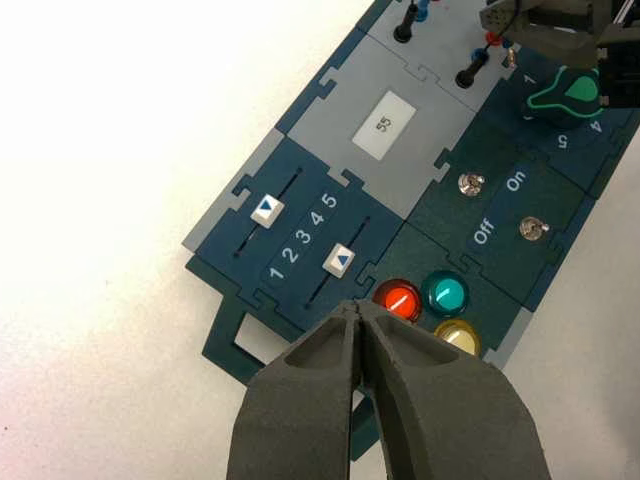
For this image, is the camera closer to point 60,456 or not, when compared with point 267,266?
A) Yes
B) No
B) No
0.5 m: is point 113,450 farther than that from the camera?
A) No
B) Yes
A) No
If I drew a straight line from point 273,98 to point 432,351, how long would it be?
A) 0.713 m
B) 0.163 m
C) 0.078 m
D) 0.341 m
D) 0.341 m
